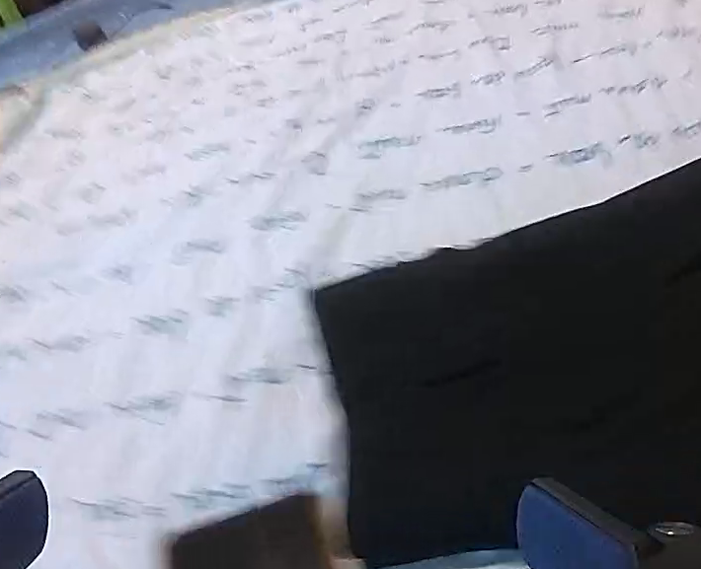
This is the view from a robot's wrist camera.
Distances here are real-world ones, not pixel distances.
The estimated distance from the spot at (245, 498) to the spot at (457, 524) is 107 millimeters.
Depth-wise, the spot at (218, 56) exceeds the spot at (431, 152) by 317 millimeters.
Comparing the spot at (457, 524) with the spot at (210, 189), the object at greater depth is the spot at (210, 189).
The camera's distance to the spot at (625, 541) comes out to 98 millimeters.
